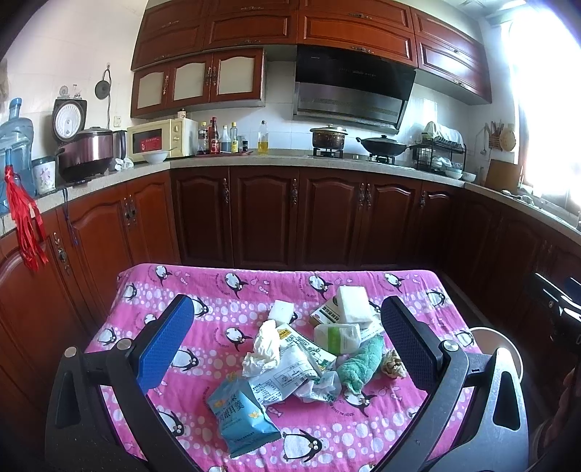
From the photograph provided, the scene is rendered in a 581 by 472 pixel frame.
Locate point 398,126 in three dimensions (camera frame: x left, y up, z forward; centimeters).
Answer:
(-92.7, 92.2, 154.1)

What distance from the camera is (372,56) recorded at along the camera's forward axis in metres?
1.11

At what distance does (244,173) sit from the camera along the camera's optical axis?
4.052ft

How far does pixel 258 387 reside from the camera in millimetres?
259

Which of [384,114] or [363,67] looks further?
[384,114]

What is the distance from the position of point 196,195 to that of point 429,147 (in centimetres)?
182.6

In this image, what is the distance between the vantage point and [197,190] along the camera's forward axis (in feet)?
4.17

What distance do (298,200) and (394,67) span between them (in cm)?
126.4

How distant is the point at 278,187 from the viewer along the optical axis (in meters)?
1.27

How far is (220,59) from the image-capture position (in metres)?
1.16

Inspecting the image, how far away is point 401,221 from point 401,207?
0.10 m

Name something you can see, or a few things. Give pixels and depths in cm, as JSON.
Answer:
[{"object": "light blue crinkly snack bag", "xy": [242, 418], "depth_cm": 19.7}, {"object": "soft teal cloth wad", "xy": [358, 363], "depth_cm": 28.3}, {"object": "pink penguin-print cloth", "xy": [153, 291], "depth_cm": 46.3}, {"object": "crumpled white tissue", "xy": [263, 349], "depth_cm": 29.7}]

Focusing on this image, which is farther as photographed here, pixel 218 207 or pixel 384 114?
pixel 384 114

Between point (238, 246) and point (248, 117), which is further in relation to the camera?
point (248, 117)

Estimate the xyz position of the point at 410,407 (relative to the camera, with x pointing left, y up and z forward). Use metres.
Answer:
(-0.195, -0.269, 0.235)

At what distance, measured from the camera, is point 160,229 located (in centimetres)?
117.1

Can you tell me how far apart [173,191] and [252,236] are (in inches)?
23.14

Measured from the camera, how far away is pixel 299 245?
1.42 metres
